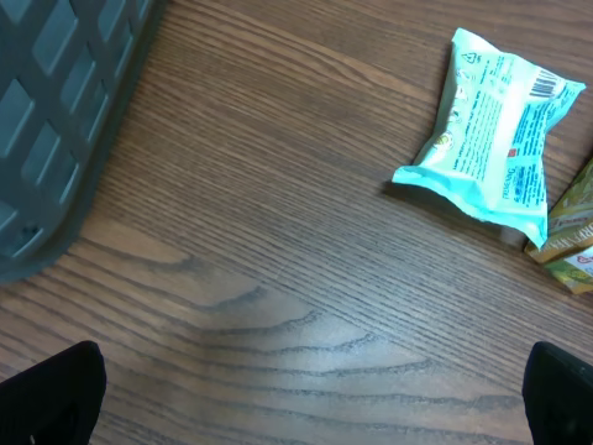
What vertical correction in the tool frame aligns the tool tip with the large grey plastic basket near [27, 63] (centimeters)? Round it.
6 up
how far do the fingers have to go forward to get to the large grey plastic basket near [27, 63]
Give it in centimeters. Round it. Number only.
6
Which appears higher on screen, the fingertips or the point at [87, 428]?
The fingertips
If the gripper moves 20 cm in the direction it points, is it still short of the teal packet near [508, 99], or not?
No
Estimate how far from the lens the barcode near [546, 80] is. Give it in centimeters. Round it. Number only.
24
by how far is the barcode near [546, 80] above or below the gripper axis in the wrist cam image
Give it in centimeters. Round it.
4 up
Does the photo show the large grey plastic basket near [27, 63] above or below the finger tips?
Above
